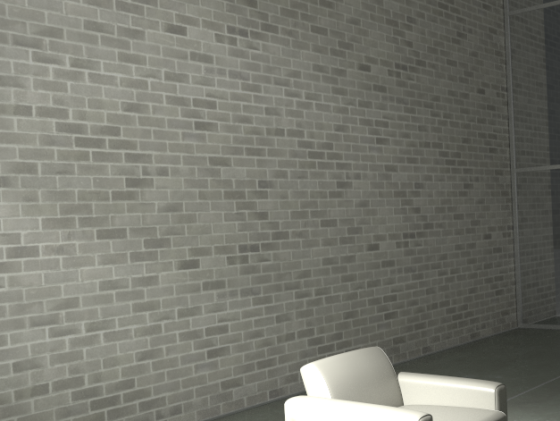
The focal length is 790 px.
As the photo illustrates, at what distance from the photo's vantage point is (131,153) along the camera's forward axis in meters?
5.58

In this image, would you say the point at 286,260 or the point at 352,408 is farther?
the point at 286,260

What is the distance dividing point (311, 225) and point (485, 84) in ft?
12.6

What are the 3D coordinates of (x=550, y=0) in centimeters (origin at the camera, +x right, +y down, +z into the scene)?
(329, -255, 979)

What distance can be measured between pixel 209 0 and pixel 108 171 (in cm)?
171

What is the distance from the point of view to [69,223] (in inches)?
203

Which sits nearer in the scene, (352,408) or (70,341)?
(352,408)

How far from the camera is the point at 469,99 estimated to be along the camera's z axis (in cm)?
940

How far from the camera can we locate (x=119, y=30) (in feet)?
18.3

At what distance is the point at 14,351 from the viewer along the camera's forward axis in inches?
189

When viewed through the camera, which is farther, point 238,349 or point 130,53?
point 238,349

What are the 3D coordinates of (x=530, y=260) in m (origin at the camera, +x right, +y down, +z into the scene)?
(3.15, 0.63, 9.99)

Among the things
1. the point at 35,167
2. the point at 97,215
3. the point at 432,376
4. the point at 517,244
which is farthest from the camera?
the point at 517,244

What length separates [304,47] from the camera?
23.3ft

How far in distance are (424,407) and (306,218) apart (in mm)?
2870

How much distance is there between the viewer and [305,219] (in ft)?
23.0

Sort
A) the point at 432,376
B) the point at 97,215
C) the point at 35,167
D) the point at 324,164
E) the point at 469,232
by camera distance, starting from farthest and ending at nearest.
the point at 469,232
the point at 324,164
the point at 97,215
the point at 35,167
the point at 432,376

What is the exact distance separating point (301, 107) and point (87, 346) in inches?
116

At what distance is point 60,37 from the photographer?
17.1 feet

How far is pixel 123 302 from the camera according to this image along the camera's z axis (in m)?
5.45

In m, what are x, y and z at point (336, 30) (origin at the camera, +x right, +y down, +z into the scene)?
(0.52, -1.67, 7.47)

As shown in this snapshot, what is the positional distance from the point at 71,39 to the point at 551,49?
656 cm

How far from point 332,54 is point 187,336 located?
308 cm
